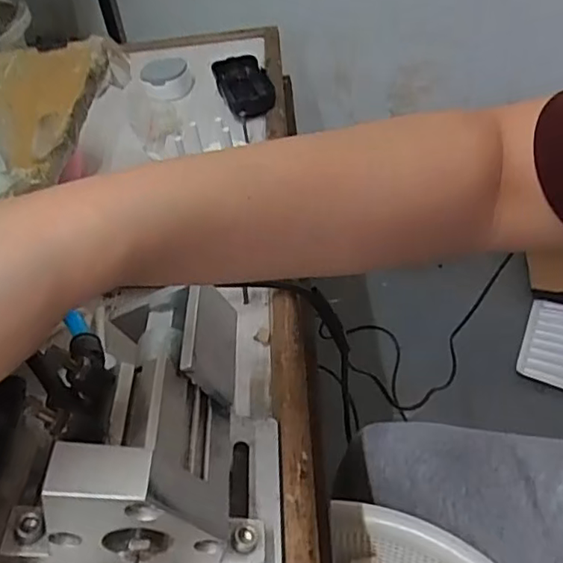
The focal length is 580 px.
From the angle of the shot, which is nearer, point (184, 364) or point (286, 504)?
point (184, 364)

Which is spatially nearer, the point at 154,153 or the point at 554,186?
the point at 554,186

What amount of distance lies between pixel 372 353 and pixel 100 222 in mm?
983

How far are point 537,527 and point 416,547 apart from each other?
9.4 centimetres

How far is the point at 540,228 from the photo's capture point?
0.28 metres

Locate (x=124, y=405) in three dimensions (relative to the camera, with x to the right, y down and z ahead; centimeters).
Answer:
(-6.5, 5.1, 23.9)

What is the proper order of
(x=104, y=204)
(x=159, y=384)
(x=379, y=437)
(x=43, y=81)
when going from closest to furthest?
1. (x=104, y=204)
2. (x=159, y=384)
3. (x=43, y=81)
4. (x=379, y=437)

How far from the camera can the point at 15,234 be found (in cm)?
16.3

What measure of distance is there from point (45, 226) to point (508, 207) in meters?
0.20

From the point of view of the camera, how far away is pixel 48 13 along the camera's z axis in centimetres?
134.7

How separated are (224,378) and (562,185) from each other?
0.17 metres

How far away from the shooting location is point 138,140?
1.943ft

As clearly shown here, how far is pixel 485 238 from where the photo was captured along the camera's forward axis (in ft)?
0.92

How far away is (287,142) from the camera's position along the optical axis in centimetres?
23.6

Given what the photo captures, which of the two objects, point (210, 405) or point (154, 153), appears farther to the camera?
point (154, 153)

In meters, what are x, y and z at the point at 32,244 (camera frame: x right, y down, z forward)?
(-0.070, -0.010, 0.161)

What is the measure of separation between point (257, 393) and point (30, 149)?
18.9cm

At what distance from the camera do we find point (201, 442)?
253 mm

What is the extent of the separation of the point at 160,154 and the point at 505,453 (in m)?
0.42

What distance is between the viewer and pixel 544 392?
117.0 cm

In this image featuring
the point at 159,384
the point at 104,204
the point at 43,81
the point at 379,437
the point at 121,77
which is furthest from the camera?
the point at 379,437

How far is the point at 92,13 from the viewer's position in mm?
1327

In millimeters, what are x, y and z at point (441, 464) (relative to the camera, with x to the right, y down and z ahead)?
(140, 160, 502)
